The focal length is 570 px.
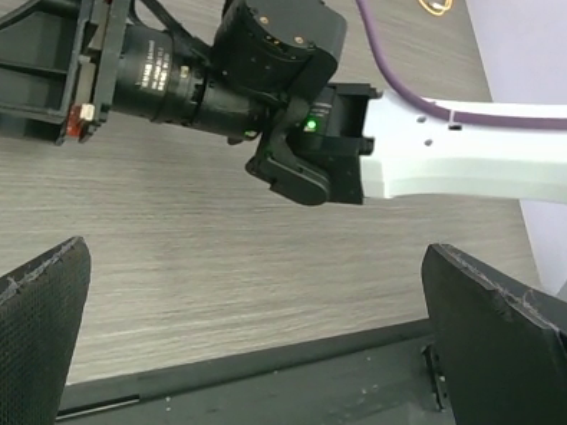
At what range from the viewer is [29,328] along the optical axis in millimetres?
112

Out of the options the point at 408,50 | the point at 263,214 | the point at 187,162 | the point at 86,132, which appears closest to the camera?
the point at 86,132

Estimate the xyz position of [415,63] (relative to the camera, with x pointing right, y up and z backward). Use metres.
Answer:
(0.187, 0.211, -0.791)

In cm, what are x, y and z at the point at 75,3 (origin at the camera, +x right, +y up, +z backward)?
(-11.1, 11.1, -29.1)

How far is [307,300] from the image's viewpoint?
541mm

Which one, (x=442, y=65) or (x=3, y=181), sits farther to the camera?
(x=442, y=65)

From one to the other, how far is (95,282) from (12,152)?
108 millimetres

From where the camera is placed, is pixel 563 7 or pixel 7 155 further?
pixel 563 7

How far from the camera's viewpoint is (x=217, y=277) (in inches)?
18.80

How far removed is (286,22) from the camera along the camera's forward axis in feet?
0.992

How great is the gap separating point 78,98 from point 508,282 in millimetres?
262

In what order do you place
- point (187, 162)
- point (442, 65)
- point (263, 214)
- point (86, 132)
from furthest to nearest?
point (442, 65)
point (263, 214)
point (187, 162)
point (86, 132)

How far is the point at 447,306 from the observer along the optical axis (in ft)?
0.441

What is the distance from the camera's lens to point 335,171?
372 millimetres

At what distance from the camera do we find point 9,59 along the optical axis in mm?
284

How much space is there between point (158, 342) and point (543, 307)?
0.366 m

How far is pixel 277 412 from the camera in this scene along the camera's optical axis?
483 mm

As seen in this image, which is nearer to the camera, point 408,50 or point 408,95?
point 408,95

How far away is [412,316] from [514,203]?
13.89 inches

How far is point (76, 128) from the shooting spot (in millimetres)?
331

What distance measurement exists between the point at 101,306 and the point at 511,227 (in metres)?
0.656

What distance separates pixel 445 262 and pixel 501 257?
73.1cm

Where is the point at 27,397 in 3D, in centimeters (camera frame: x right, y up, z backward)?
(-5.1, -3.7, -11.2)
